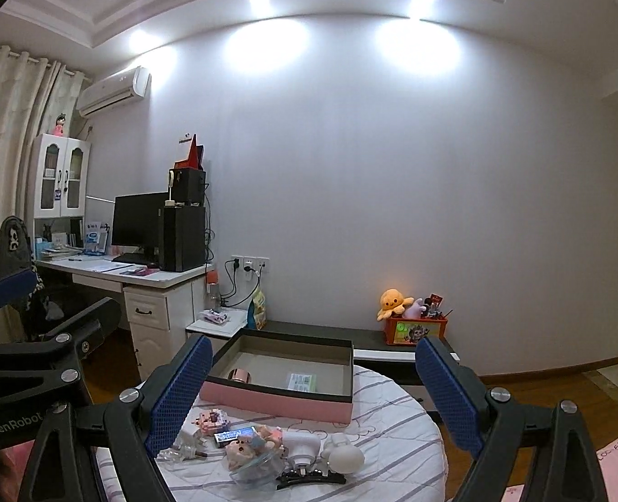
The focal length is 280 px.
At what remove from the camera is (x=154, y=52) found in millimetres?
1666

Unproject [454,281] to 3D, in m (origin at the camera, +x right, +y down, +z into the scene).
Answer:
(0.849, 0.171, 1.471)

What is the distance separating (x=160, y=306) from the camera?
46.62 inches

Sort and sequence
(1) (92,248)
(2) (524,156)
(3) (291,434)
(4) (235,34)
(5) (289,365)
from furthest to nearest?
(1) (92,248), (4) (235,34), (2) (524,156), (5) (289,365), (3) (291,434)

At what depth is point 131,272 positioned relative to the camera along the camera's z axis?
1285 mm

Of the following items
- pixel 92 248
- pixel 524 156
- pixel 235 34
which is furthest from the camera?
pixel 92 248

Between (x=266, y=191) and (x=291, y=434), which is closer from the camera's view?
(x=291, y=434)

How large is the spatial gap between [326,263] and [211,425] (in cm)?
127.8

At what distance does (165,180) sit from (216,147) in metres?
0.44

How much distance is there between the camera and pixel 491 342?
1.46 meters

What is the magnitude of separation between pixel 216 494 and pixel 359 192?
1.49 m

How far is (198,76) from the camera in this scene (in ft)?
5.30

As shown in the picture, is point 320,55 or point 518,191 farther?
point 320,55

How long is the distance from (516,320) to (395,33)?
2064 millimetres

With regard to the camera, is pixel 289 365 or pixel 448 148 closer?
pixel 289 365

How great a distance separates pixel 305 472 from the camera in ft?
0.89

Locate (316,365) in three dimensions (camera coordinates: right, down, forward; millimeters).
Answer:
(15, 253, 585)

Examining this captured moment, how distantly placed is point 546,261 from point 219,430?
6.508ft

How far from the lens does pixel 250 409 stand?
0.41 meters

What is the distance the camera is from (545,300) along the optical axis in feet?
4.47

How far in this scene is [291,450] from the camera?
11.67 inches

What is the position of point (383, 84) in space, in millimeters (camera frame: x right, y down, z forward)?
(446, -1019, 1444)

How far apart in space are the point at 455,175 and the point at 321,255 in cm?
91.8
